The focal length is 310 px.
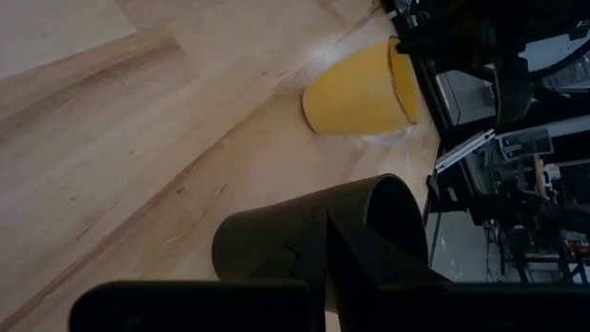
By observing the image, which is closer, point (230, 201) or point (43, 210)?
point (43, 210)

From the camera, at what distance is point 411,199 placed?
0.604ft

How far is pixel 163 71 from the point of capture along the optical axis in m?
0.222

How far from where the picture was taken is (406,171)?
1.732 ft

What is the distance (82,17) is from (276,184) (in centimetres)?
18.3

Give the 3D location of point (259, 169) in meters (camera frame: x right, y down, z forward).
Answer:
(-0.031, 0.003, 0.274)

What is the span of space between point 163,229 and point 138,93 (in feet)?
0.299

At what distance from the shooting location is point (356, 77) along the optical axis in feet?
0.919

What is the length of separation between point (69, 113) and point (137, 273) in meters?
0.099

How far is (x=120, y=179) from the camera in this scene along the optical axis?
18.8 cm

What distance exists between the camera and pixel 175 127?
0.221m

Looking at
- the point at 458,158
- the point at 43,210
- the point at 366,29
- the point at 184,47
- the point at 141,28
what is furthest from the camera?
the point at 458,158

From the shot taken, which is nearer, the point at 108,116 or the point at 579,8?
the point at 108,116

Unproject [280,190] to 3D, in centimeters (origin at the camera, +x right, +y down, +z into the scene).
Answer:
(-1.3, 2.3, 29.0)

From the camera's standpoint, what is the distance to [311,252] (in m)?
0.070

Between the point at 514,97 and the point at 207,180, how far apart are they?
0.240m

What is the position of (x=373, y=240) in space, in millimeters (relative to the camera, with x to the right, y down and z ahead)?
(19, 18, 76)

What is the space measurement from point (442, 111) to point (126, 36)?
67.4cm

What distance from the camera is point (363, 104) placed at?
0.282m

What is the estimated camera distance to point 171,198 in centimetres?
20.9

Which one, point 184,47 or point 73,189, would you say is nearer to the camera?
point 73,189

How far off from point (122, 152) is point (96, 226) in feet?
0.151

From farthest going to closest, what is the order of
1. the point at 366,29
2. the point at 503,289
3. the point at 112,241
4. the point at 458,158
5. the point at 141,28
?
the point at 458,158 > the point at 366,29 > the point at 141,28 > the point at 112,241 > the point at 503,289
